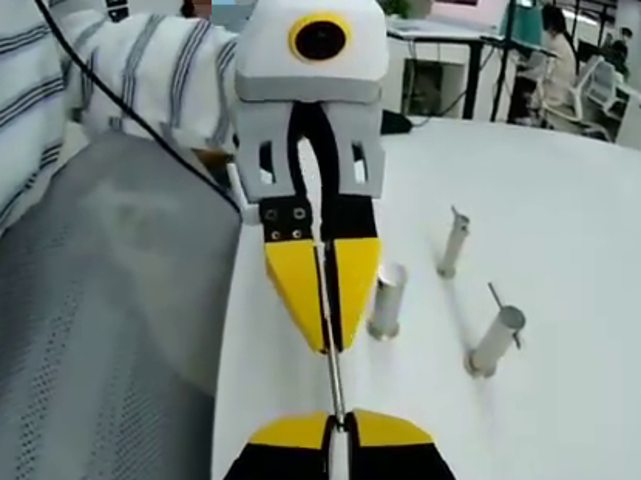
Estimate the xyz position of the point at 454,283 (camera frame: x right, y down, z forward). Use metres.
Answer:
(0.122, 0.038, 0.277)

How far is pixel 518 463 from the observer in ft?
0.498

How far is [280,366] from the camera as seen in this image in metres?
0.227

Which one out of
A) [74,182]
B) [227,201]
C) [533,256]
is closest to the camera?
[74,182]

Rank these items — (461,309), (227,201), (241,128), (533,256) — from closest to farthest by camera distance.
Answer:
(241,128), (461,309), (533,256), (227,201)

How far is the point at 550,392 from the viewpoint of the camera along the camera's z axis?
0.187 meters

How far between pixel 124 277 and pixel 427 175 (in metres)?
0.372

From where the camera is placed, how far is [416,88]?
7.172ft

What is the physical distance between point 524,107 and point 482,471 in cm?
247.7

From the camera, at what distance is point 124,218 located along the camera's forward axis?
0.235 meters

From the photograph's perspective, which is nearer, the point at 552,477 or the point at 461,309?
the point at 552,477

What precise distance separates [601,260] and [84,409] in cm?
51.3

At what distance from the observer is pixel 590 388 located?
0.180m

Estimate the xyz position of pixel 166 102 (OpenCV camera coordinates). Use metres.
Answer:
(-0.125, -0.114, 0.229)

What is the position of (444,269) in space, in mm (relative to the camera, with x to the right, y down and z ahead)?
(111, 25, 279)

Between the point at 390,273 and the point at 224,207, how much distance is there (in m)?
0.215

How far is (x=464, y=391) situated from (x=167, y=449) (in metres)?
0.216

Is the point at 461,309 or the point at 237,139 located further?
the point at 461,309

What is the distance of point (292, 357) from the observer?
232 millimetres

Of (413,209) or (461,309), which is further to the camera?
(413,209)

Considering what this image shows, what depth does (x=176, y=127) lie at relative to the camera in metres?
0.244

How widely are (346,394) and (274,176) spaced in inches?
6.06

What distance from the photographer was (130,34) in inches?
7.80
